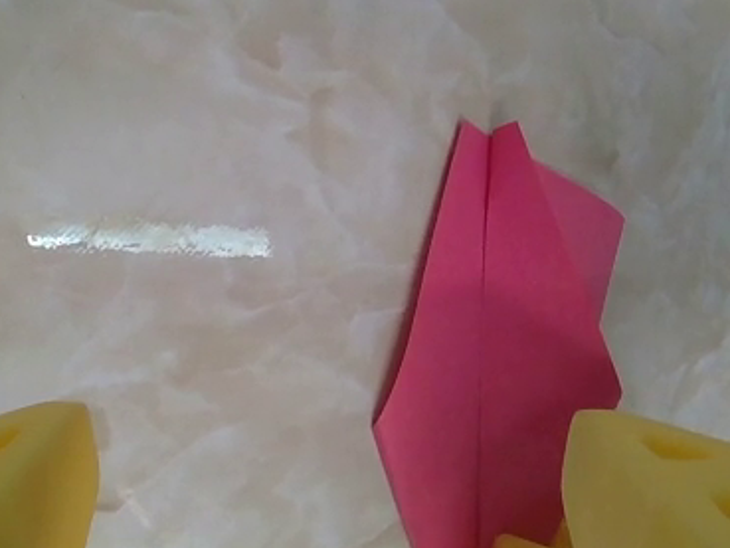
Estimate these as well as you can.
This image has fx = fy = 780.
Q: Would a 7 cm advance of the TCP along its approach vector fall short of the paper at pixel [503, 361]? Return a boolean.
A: true
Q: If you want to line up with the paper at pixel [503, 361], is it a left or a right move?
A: right
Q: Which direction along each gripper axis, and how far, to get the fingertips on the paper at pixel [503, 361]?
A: right by 5.6 cm, down by 9.7 cm, forward by 13.0 cm
